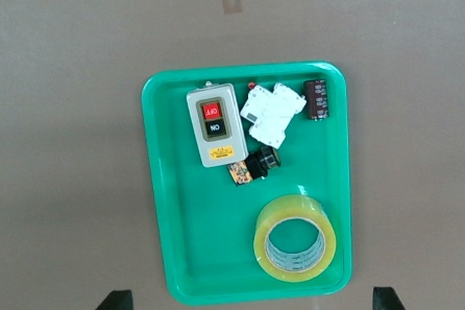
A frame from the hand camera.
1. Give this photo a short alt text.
A shallow green tray on a plain surface holds a roll of clear yellowish tape and several electrical parts.
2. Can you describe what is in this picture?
Seen from above, a green tray on a grey-brown surface holds a grey switch box with a red and a black button, white electrical parts, a dark cylindrical component, a black part with an orange-toned piece, and a roll of tape.
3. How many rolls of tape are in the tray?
One roll
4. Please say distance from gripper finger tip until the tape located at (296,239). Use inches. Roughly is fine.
17 inches
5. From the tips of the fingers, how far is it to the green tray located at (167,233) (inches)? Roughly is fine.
17 inches
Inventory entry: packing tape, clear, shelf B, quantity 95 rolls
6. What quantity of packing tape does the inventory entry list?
The entry lists 95 rolls of packing tape.
